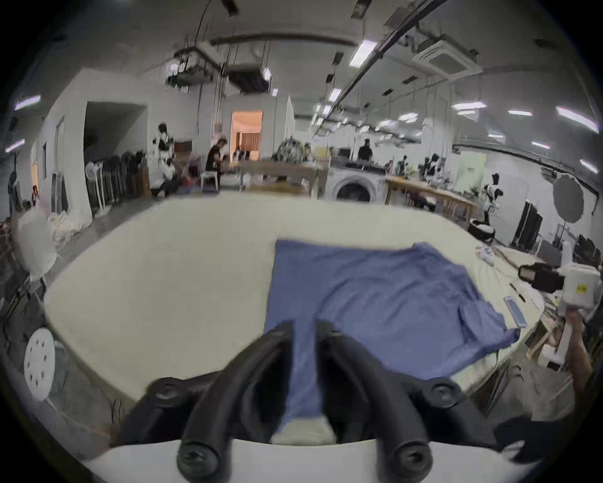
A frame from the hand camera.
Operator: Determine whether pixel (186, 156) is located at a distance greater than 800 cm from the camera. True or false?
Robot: false
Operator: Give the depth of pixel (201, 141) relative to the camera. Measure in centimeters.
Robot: 470.9 cm
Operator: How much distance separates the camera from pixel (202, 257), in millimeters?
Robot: 429 mm
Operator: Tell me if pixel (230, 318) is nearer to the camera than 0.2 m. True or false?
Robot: false
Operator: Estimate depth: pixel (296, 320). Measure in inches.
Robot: 12.0 in
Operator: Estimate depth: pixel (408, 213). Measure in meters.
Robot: 1.107 m
